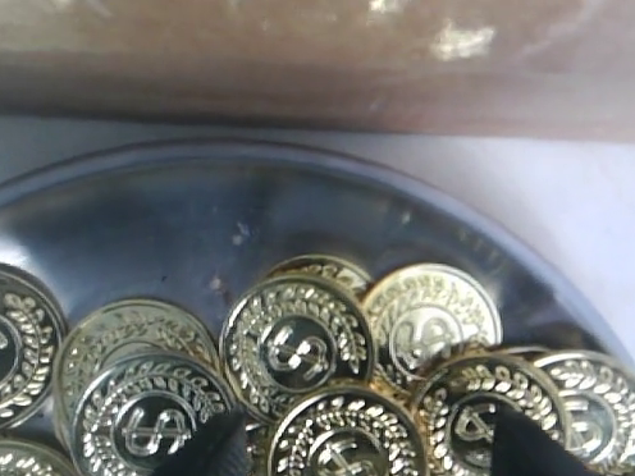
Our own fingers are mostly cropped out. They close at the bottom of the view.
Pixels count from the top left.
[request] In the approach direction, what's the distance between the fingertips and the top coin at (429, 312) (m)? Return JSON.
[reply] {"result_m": 0.020}
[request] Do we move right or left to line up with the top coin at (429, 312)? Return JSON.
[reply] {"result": "right"}
